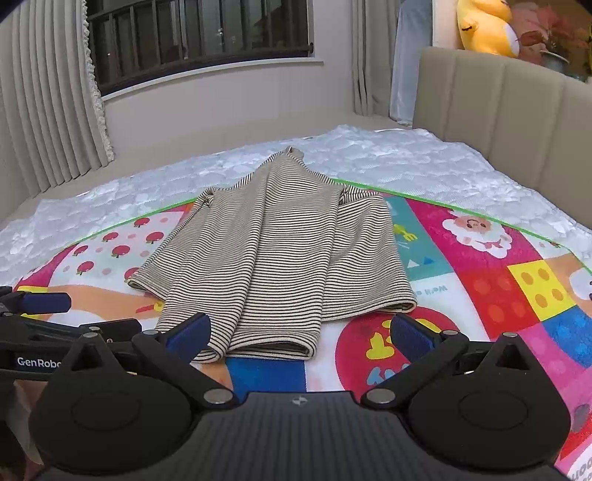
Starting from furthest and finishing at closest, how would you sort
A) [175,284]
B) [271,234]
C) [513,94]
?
[513,94] → [271,234] → [175,284]

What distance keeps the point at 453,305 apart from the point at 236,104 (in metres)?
1.51

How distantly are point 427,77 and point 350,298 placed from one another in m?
0.88

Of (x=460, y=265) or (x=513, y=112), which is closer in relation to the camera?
(x=460, y=265)

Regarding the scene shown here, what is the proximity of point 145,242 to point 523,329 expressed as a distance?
1.697 feet

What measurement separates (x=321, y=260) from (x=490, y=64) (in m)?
0.75

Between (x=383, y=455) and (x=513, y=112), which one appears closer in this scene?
(x=383, y=455)

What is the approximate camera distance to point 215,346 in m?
0.22

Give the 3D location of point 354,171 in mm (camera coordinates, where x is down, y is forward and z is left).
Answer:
(-161, 549, -113)

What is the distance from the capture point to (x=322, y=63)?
4.511 ft

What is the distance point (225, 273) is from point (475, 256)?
32.0 cm

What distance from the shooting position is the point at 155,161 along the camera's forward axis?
1076 mm

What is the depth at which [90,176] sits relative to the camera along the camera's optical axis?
1086 millimetres

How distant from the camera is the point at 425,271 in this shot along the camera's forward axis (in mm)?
308

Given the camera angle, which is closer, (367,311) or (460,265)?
(367,311)

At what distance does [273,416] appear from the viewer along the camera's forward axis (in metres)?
0.05

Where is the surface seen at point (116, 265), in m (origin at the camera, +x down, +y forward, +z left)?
(0.022, 0.327, 0.257)

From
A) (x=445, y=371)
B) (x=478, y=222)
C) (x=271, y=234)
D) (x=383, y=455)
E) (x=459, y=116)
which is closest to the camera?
(x=383, y=455)

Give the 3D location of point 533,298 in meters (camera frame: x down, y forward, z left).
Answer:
(0.063, 0.255, -0.299)

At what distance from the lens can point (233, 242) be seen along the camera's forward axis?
33.4 cm

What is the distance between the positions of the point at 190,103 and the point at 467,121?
133.6 centimetres

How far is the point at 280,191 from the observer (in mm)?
391

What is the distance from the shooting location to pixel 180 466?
0.109 ft
